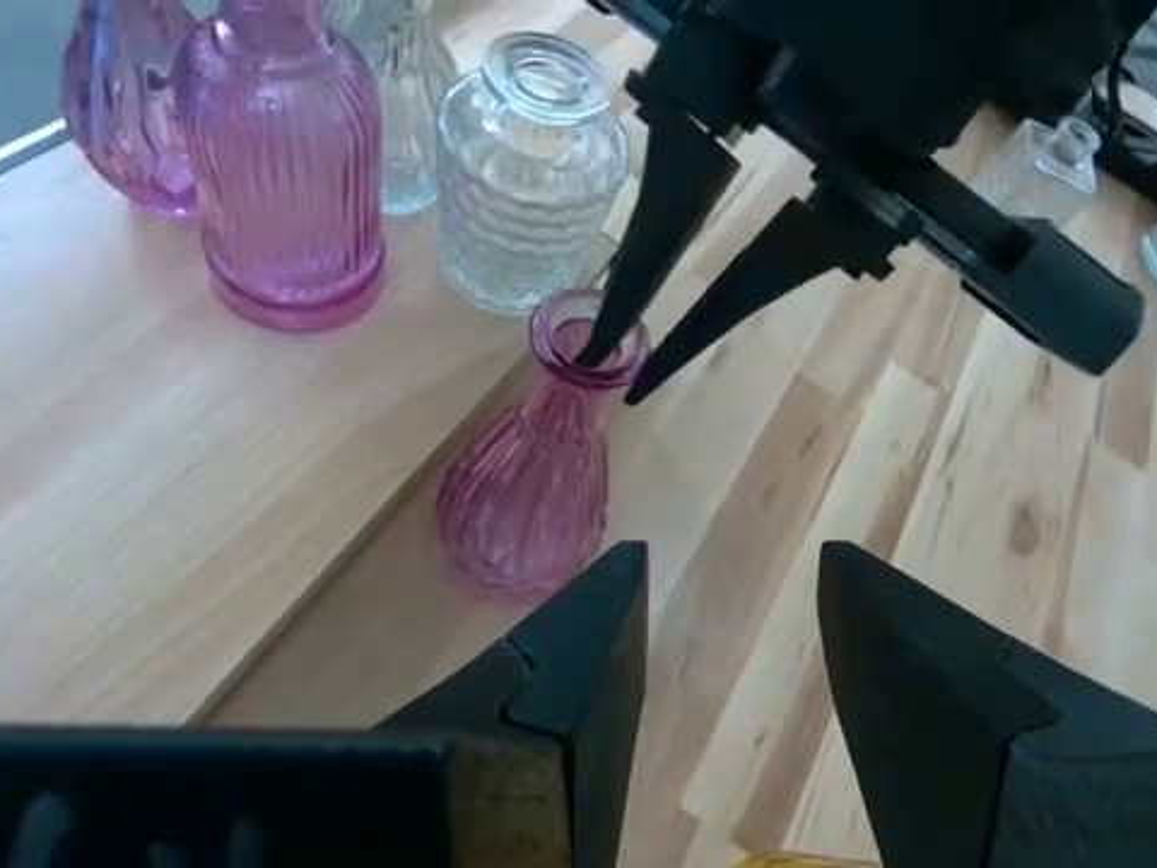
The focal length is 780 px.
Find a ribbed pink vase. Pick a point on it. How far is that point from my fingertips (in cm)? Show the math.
Where the fingertips would meet: pixel (744, 577), depth ≈ 11.0 cm
Ribbed pink vase: pixel (273, 80), depth ≈ 22.8 cm
Forward = object depth − fingertip depth = 22.8 − 11.0 = 11.8 cm
Right of the fingertips ≈ -12.8 cm
Down from the fingertips ≈ -12.5 cm
Total distance = √(forward² + right² + down²) = √(11.8² + (-12.8)² + (-12.5)²) = 21.4 cm
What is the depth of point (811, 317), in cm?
46.1
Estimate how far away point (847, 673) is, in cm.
9.2
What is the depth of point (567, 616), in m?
0.080
